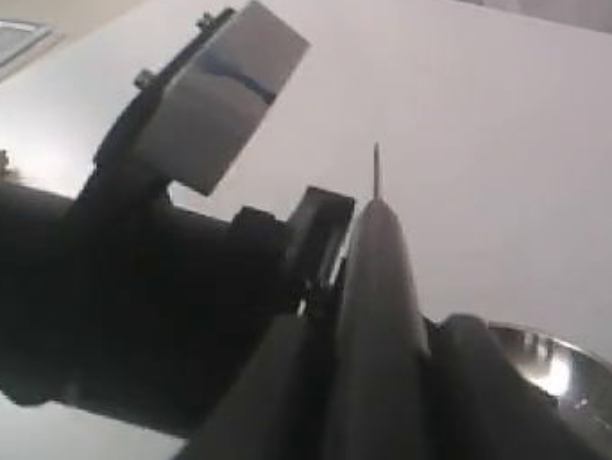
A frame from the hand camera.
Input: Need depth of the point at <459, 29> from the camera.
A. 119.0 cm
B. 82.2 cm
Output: B
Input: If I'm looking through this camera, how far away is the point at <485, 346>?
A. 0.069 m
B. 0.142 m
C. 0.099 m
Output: C
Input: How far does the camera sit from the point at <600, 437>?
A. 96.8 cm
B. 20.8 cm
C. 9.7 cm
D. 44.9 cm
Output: D
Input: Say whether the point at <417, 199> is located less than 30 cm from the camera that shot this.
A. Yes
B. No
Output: B
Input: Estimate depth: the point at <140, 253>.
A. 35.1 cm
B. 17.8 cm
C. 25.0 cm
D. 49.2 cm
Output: C
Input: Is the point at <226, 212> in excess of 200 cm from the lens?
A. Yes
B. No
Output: B
